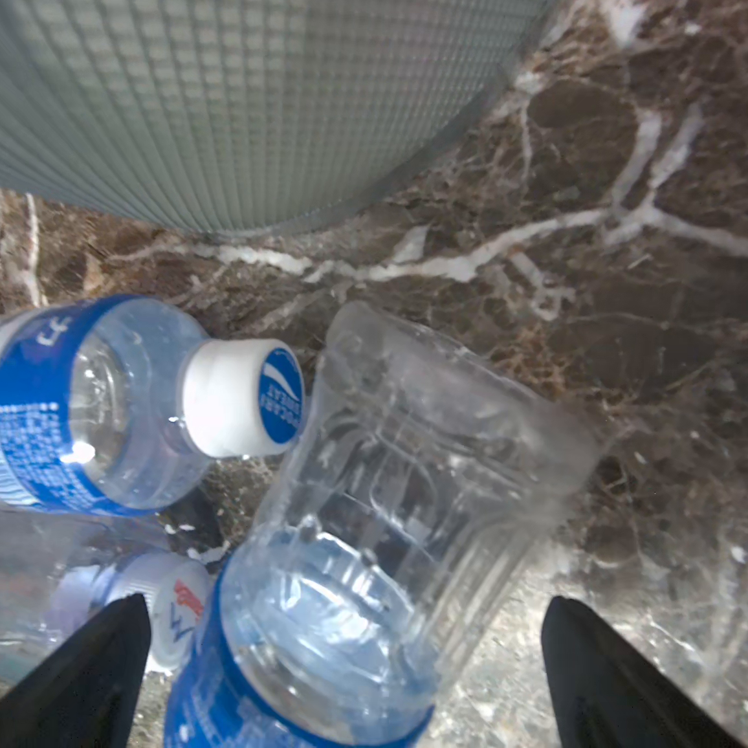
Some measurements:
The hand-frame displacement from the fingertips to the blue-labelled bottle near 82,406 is 6 cm left, 3 cm up and 3 cm forward.
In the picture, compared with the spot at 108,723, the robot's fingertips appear higher.
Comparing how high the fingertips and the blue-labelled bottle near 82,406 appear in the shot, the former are lower.
